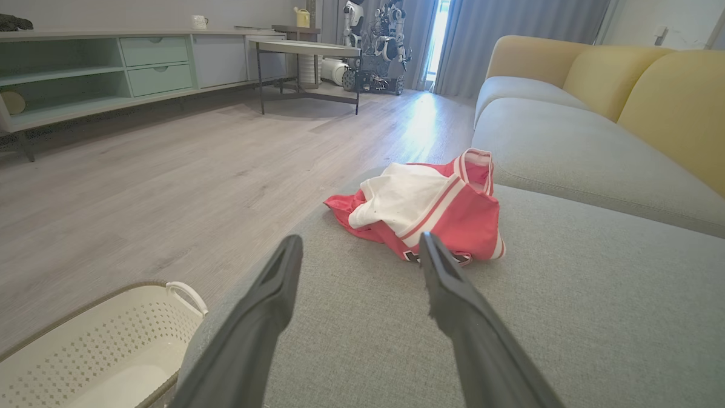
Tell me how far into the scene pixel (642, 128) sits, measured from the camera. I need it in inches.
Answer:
That's 46.2 in.
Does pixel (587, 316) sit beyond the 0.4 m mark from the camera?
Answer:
Nope.
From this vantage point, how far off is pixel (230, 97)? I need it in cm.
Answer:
I'd say 246.4 cm.
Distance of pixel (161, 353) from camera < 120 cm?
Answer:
Yep.
